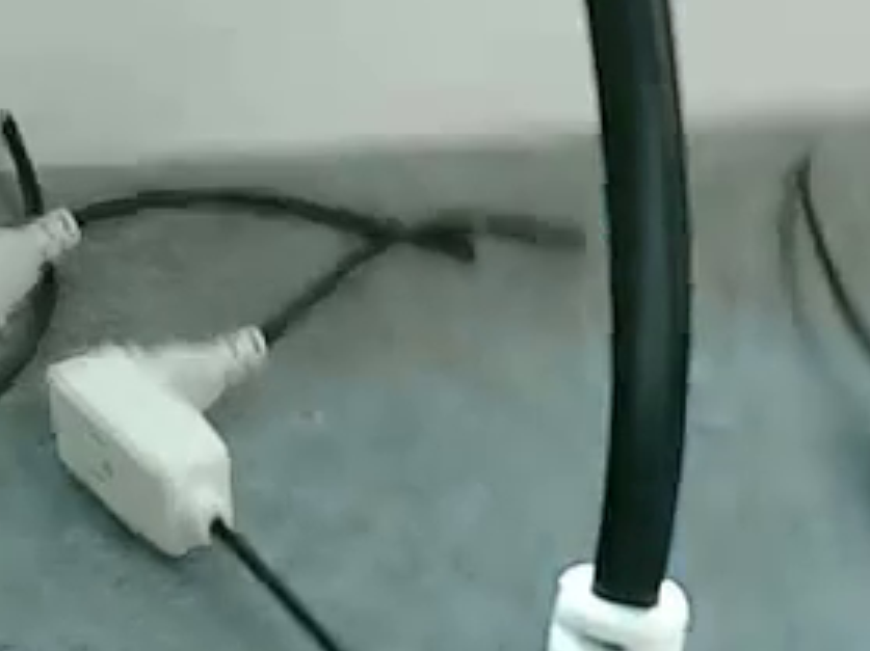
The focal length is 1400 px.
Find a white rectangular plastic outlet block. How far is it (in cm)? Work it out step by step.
Pixel: (132, 440)
Edge pixels: (56, 368), (217, 519)
Size in pixels = √((217 − 56)² + (519 − 368)²) = 221 px
Physical size ≈ 5.5 cm
Distance = focal length × physical size / size in pixels = 1400 × 5.5 / 221 = 34.8 cm
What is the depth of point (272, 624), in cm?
33.5
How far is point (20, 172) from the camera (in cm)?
41.9
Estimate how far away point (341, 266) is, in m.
0.422
